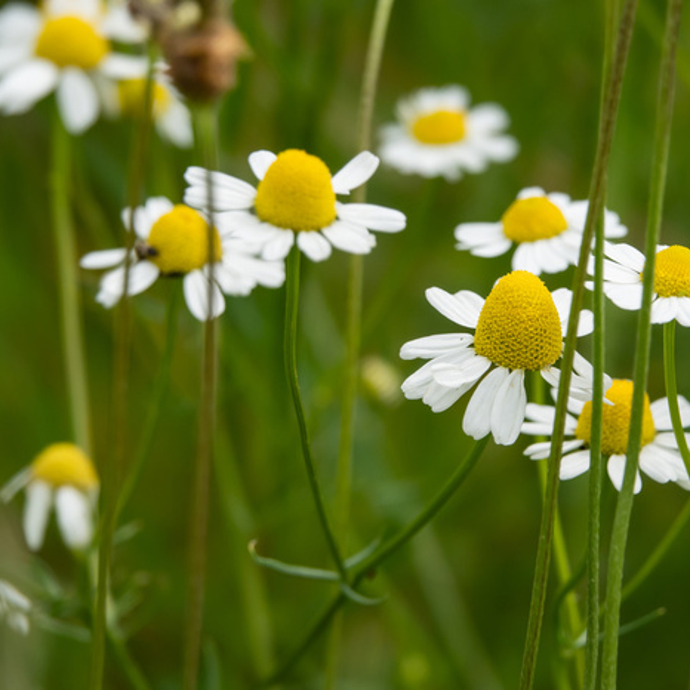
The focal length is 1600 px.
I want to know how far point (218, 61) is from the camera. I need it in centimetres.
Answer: 10.8 centimetres
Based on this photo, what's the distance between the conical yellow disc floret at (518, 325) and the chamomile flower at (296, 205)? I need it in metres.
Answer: 0.028 metres
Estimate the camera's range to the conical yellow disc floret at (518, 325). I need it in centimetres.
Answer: 14.8 centimetres
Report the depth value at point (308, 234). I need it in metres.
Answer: 0.161 metres
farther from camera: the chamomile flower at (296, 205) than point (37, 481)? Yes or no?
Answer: no
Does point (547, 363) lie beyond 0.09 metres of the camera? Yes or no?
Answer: yes
